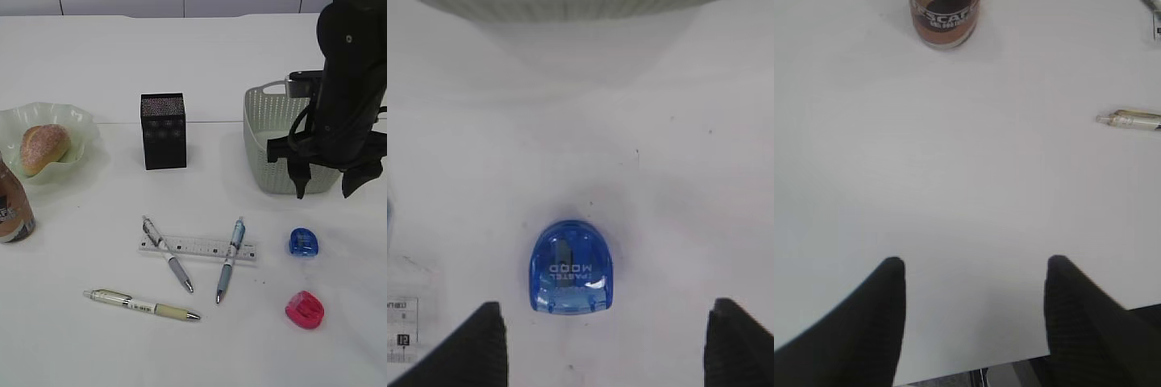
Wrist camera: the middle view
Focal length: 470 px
**Tell me whether the blue sharpener at pixel (572, 269) sits left of the fingers. Answer in JSON.**
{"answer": true}

**Tell me whether the jaws would still fall short of the blue sharpener at pixel (572, 269) once pushed 4 centimeters along their axis. Answer in JSON.**
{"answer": true}

